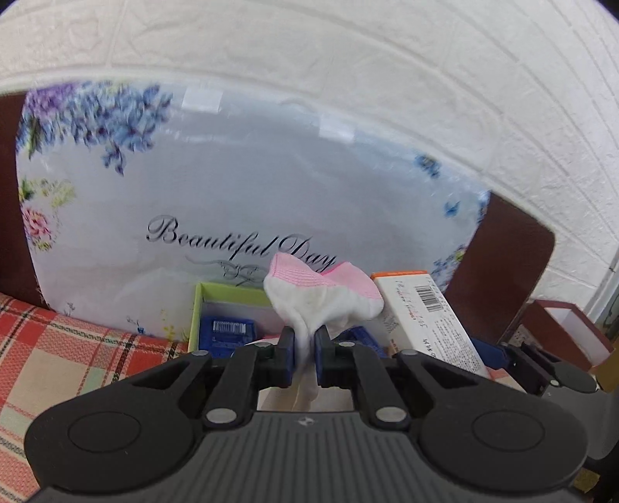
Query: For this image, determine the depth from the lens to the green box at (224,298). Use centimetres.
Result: Close to 25.9cm.
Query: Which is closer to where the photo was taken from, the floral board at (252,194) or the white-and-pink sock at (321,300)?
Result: Closer: the white-and-pink sock
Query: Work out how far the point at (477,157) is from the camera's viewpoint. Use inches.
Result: It's roughly 10.3in from the lens.
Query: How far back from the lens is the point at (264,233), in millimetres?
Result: 245mm, roughly.
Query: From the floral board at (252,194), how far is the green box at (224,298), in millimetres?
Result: The distance is about 100mm.
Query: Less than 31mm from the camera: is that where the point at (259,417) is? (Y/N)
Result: N
